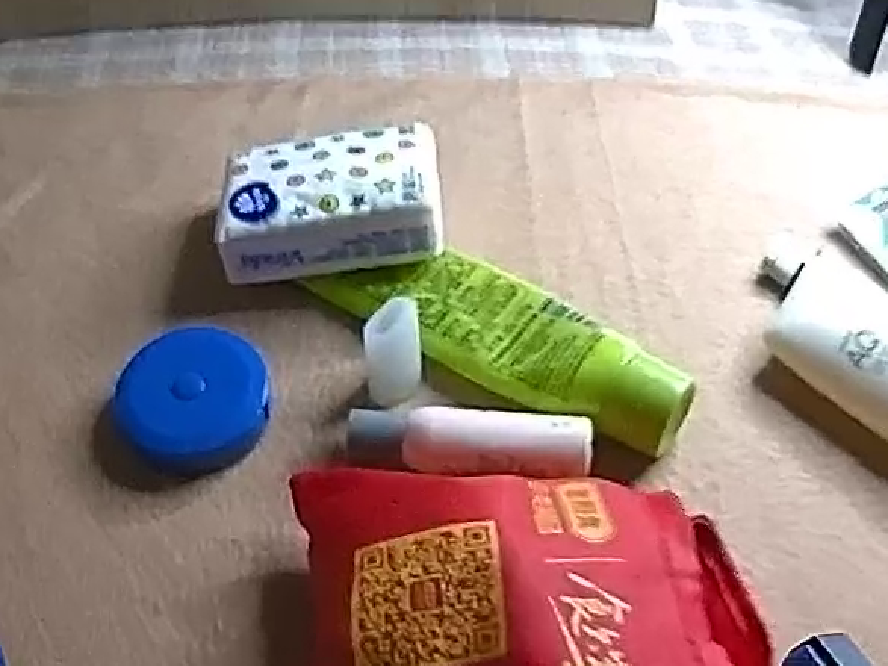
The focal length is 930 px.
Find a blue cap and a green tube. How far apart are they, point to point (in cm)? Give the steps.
Blue cap: at (191, 400), depth: about 28.7 cm
Green tube: at (502, 332), depth: about 30.4 cm
Gap in the image plane: about 10.1 cm
Depth gap = 30.4 - 28.7 = 1.7 cm
Distance = sqrt(gap in the image plane^2 + depth gap^2) = sqrt(10.1^2 + 1.7^2) = 10.2 cm
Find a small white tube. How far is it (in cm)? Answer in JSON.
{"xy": [392, 339], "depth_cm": 28.6}
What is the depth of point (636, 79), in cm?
40.4
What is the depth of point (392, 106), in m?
0.396
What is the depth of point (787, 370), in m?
0.308
